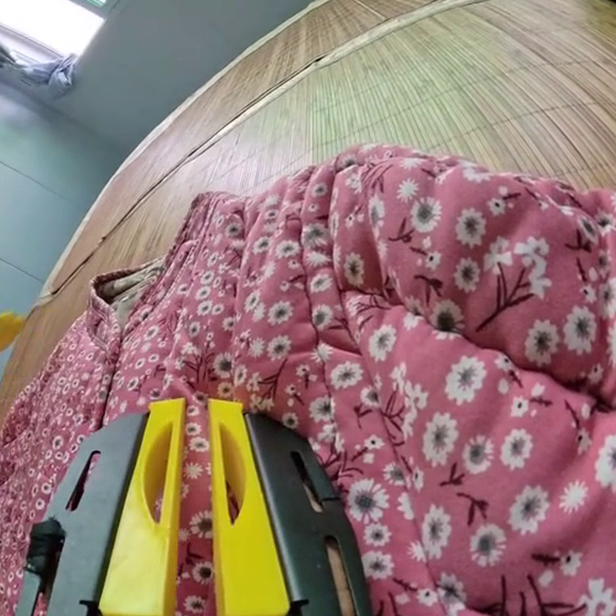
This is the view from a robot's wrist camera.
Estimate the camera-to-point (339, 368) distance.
12.3 cm.
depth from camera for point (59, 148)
172.2 cm.
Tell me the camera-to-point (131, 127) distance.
192.2 cm.
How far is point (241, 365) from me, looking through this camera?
14.4 cm.
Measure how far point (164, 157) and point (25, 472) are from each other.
73.4 cm.
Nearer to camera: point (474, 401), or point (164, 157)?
Point (474, 401).
